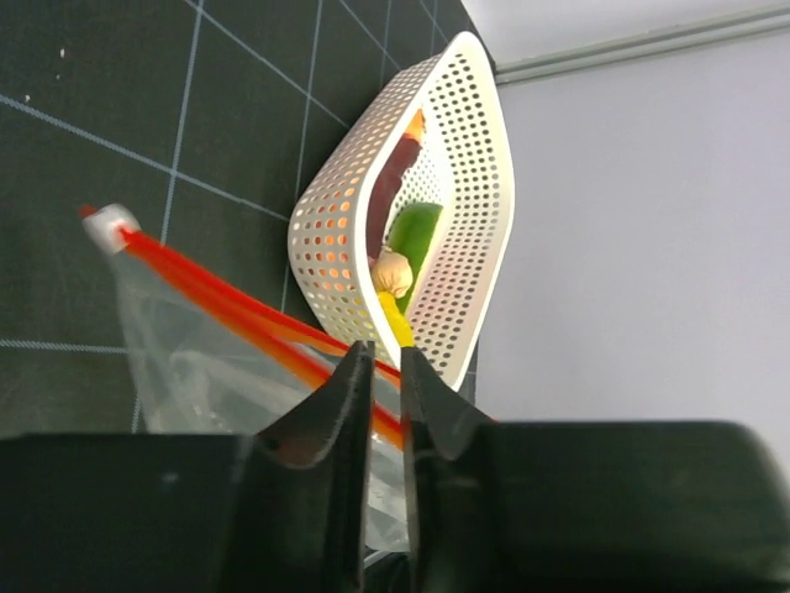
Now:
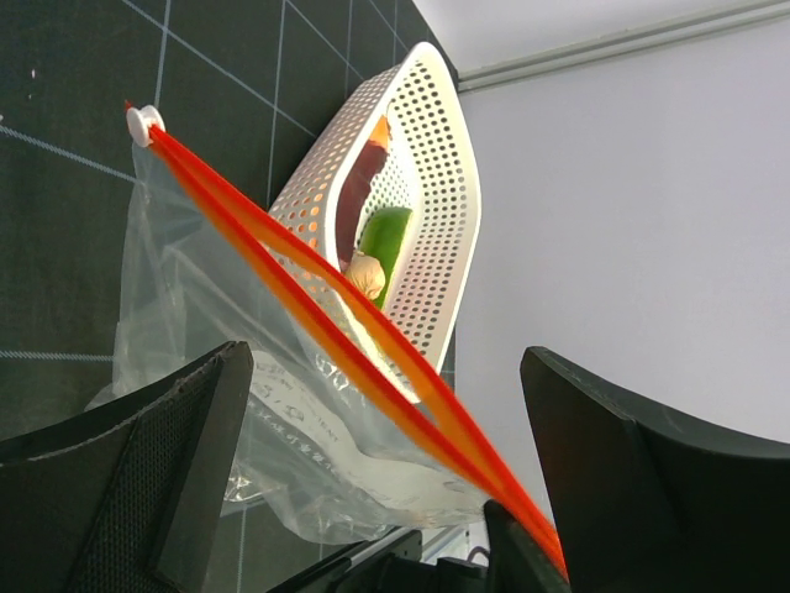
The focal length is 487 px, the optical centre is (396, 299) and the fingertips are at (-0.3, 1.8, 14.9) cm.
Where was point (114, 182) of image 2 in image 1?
[142, 168]
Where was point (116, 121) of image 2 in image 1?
[145, 107]
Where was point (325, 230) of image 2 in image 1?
[354, 227]
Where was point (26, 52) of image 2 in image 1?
[55, 30]
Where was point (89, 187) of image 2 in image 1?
[115, 173]
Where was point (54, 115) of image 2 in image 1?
[82, 97]
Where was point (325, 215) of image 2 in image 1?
[355, 211]
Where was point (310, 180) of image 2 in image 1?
[341, 173]
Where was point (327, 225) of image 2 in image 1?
[357, 222]
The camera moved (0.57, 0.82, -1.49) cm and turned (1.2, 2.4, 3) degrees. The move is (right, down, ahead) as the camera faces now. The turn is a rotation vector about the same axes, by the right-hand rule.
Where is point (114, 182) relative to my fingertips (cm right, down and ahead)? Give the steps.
Same point in image 1: (142, 168)
Lens distortion: small
Without the rotation = (142, 168) rotated by (-1.2, -2.4, -3) degrees = (110, 190)
Parallax in y = 190 - 182 = 8 px, too small to triangulate
Depth by eye ≈ 28.0 cm
Right of the camera ≈ -16.4 cm
Down from the camera ≈ -6.8 cm
Offset = (right, down, depth) - fingertips = (-16.4, -6.8, 28.0) - (-0.3, 1.8, 14.9) = (-16.1, -8.6, 13.1) cm
Would closing now pinch that exact spot? no
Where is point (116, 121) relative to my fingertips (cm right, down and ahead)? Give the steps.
Same point in image 1: (145, 107)
Lens distortion: small
Without the rotation = (145, 107) rotated by (-1.2, -2.4, -3) degrees = (111, 128)
Parallax in y = 128 - 121 = 7 px, too small to triangulate
Depth by eye ≈ 28.3 cm
Right of the camera ≈ -16.5 cm
Down from the camera ≈ -10.5 cm
Offset = (right, down, depth) - fingertips = (-16.5, -10.5, 28.3) - (-0.3, 1.8, 14.9) = (-16.2, -12.3, 13.4) cm
Would closing now pinch that exact spot? no
